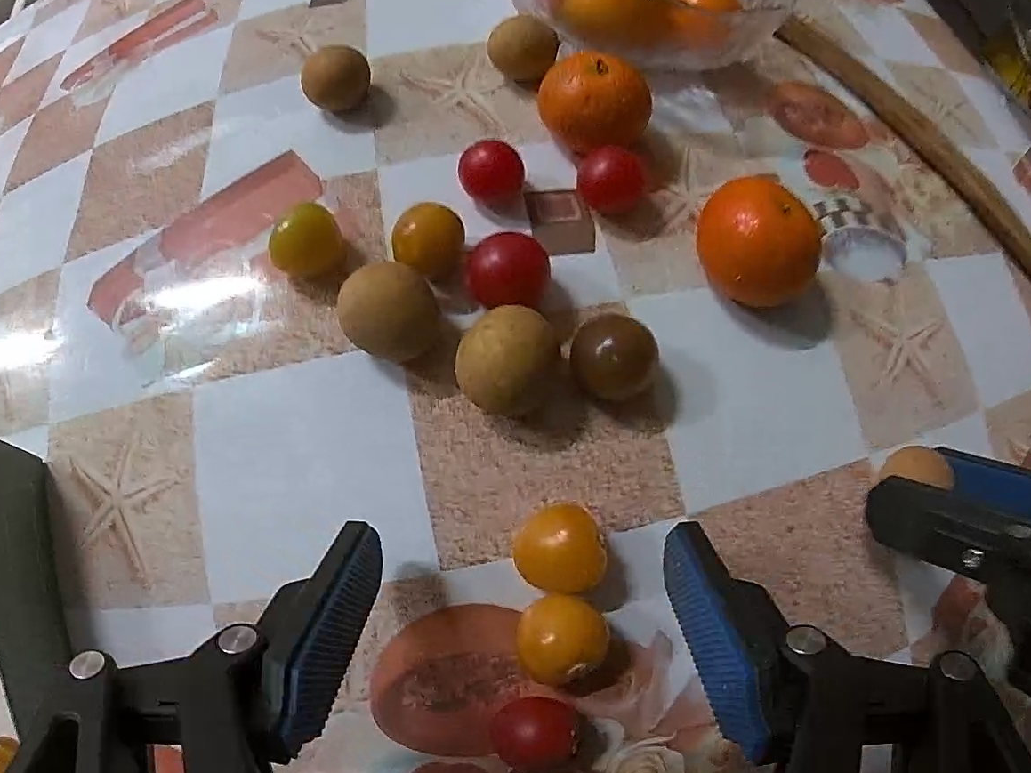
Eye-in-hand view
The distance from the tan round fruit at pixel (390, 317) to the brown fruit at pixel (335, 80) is 10 centimetres.
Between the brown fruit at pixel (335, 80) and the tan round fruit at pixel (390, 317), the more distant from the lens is the brown fruit.
